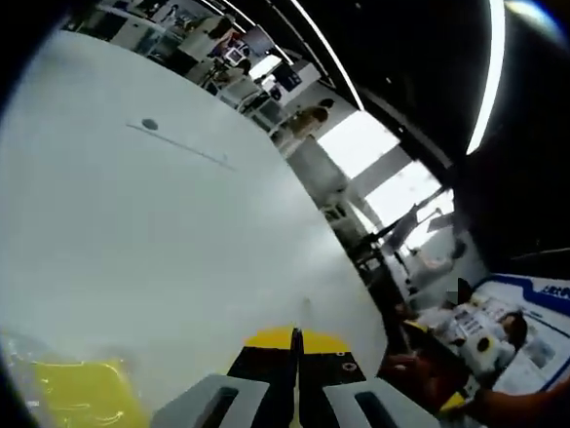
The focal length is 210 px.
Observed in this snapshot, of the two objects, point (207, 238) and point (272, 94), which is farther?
point (272, 94)

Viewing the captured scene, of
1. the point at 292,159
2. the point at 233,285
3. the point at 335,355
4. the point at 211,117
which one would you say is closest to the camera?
the point at 335,355

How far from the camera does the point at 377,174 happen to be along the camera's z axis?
4.400 m

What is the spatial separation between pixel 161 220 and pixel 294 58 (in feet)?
22.363

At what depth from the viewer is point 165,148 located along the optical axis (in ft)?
1.007

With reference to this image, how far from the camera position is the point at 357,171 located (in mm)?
4649

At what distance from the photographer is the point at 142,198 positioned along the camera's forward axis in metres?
0.213

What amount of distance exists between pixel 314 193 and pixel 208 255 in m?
1.264

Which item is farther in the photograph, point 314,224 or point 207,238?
point 314,224

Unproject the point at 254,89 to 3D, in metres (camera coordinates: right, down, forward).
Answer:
(-0.398, -1.562, 2.224)

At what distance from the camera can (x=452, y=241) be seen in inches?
121.93

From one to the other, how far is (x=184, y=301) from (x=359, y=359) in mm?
358

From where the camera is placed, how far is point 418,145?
3667mm

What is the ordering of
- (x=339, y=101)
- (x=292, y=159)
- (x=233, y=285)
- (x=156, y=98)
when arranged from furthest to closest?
(x=339, y=101) → (x=292, y=159) → (x=156, y=98) → (x=233, y=285)

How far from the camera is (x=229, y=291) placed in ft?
0.767

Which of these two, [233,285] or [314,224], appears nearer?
[233,285]

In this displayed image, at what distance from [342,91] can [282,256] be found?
601.3 centimetres

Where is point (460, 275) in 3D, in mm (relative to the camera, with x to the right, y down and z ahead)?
(3473, 1151, 2860)

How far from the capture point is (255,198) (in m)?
0.461

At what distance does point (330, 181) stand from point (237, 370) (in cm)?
149.6

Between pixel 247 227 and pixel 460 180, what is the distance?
2.580 feet

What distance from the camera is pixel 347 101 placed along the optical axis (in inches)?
198.56

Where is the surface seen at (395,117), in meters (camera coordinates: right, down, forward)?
(2.269, -2.100, 3.577)
